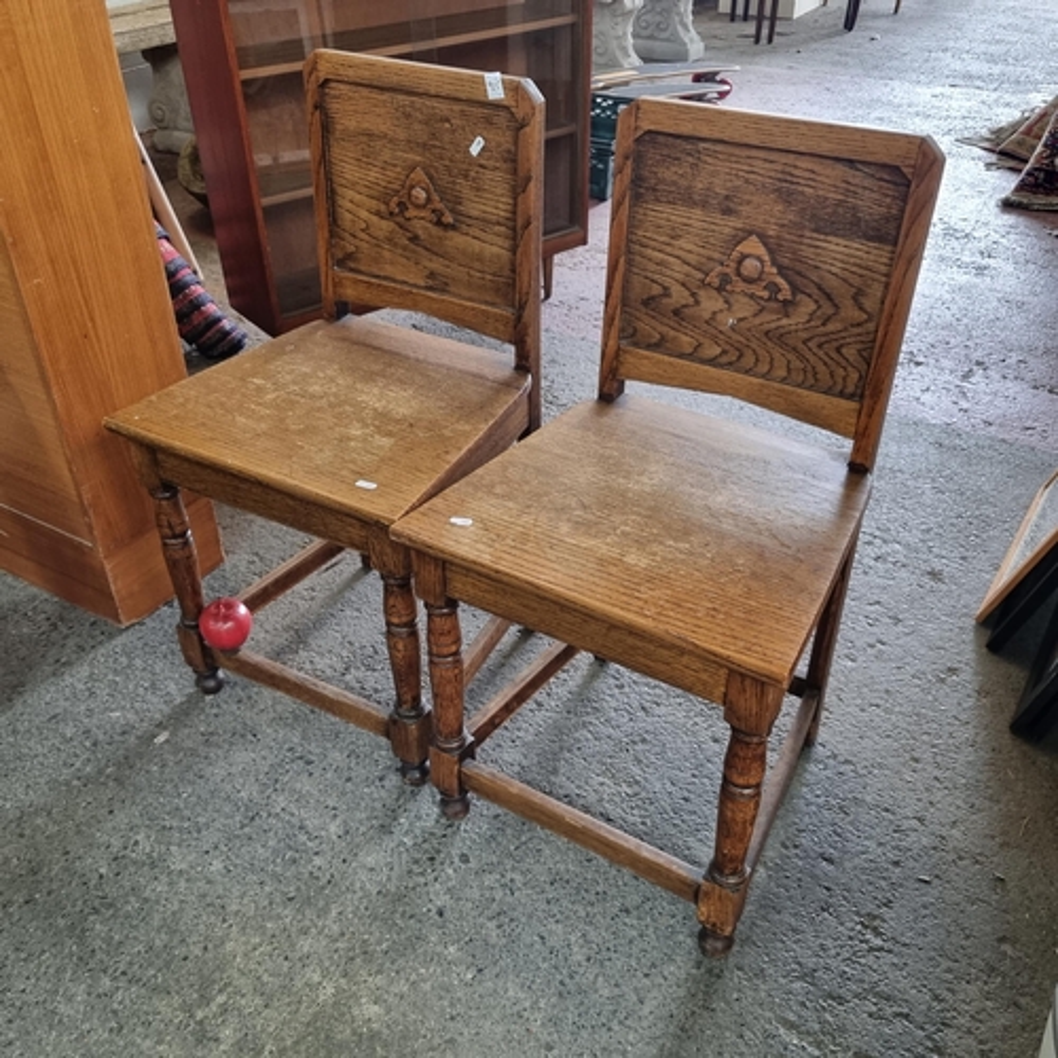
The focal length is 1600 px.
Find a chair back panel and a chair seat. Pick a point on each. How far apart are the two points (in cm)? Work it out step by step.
Chair back panel: at (767, 257), depth ≈ 191.8 cm
Chair seat: at (654, 540), depth ≈ 188.1 cm
Offset in the image plane ≈ 36.7 cm
Depth offset = 191.8 - 188.1 = 3.7 cm
Straight-line distance = √(offset in the image plane² + depth offset²) = √(36.7² + 3.7²) = 36.9 cm
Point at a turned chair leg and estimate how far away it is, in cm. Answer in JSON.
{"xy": [737, 811], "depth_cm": 185.9}
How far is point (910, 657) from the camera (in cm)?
248.0
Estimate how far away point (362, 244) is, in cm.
224.5
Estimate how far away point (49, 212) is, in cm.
220.4
